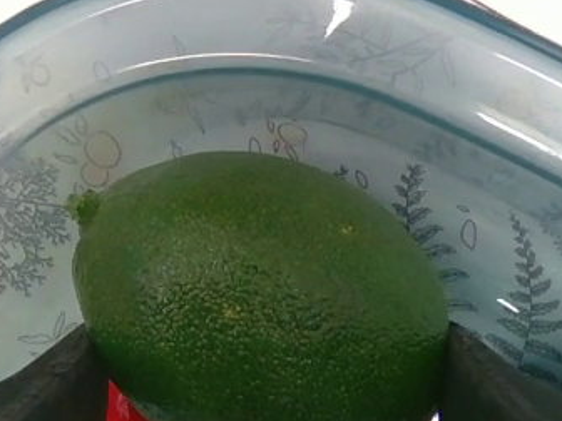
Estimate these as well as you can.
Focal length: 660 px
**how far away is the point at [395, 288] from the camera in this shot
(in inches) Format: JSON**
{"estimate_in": 4.9}

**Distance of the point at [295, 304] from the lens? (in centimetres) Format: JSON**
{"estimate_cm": 11.7}

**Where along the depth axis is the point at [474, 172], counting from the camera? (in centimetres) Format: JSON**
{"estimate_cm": 17.0}

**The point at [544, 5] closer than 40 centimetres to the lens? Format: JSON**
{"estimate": true}

